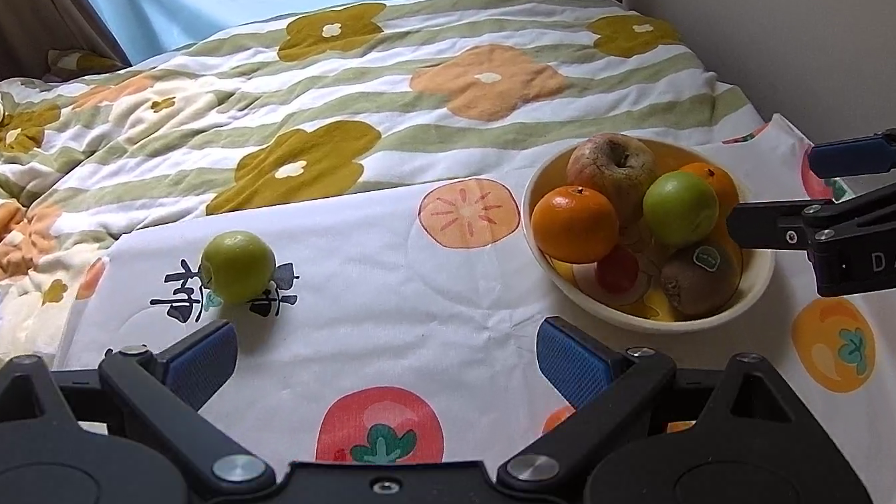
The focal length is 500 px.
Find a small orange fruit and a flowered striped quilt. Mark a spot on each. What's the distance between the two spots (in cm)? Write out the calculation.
Small orange fruit: pixel (574, 222), depth ≈ 29.3 cm
Flowered striped quilt: pixel (33, 174), depth ≈ 90.5 cm
Offset across the image ≈ 90.6 cm
Depth offset = 90.5 − 29.3 = 61.2 cm
Distance = √(offset across the image² + depth offset²) = √(90.6² + 61.2²) = 109.3 cm
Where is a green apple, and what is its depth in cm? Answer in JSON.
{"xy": [679, 202], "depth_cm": 28.1}
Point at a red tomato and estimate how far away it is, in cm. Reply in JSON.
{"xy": [374, 425], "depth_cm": 28.3}
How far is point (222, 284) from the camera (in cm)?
34.6
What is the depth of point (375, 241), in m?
0.398
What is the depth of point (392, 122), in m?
0.846
